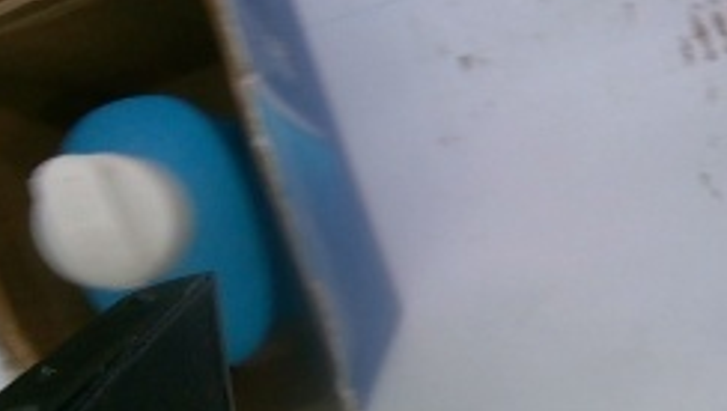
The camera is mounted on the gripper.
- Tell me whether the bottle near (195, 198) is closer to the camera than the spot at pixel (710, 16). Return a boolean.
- true
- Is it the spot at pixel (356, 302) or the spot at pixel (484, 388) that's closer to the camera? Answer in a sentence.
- Between the spot at pixel (356, 302) and the spot at pixel (484, 388), the one more in the foreground is the spot at pixel (356, 302).
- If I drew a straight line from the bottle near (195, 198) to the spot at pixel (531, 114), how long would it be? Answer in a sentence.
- The distance separating the bottle near (195, 198) and the spot at pixel (531, 114) is roughly 209 millimetres.
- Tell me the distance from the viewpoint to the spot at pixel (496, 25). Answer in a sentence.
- The spot at pixel (496, 25) has a depth from the camera of 339 millimetres.
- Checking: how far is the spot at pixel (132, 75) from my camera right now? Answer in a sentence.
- Relative to the camera, the spot at pixel (132, 75) sits at a depth of 313 millimetres.
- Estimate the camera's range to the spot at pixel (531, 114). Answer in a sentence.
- The range from the camera to the spot at pixel (531, 114) is 339 millimetres.
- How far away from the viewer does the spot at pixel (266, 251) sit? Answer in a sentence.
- The distance from the camera to the spot at pixel (266, 251) is 203 millimetres.
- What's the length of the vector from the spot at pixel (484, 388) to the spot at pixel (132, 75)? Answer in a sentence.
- Measured point to point, the spot at pixel (484, 388) and the spot at pixel (132, 75) are 234 millimetres apart.
